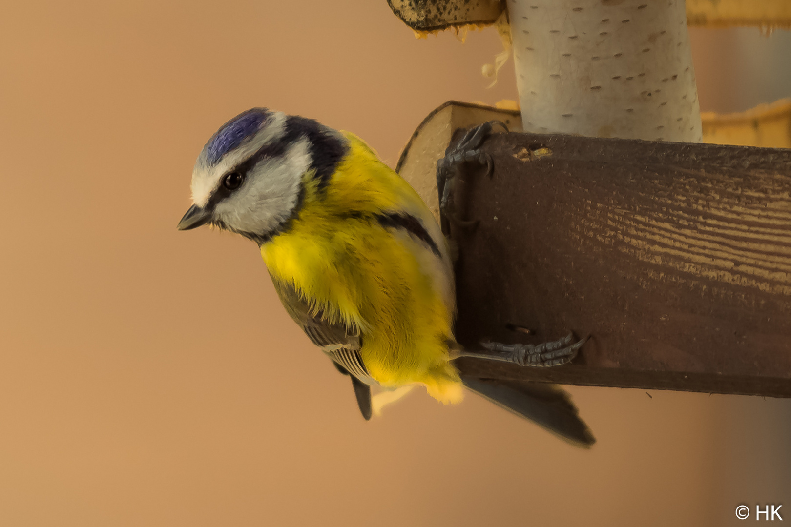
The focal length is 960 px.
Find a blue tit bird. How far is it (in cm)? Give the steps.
Location: (358, 263)
Endpoints: (216, 133), (589, 443)
Apparent span = √((589 - 216)² + (443 - 133)²) = 485 px
Physical span ≈ 10.0 cm
Distance = focal length · physical span / apparent span = 960 · 10.0 / 485 = 19.8 cm
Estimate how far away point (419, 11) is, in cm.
20.2
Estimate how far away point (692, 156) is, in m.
0.170
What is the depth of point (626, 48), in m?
0.202
